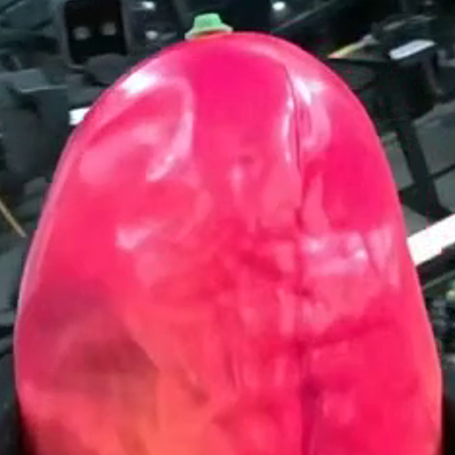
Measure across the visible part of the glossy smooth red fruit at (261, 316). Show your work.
Actual span: about 5.1 cm
Edge pixels: (18, 316), (426, 316)
Span in the image = 426 - 18 = 408 px
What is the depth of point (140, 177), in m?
0.076
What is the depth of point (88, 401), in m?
0.074
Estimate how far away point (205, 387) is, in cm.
7.0
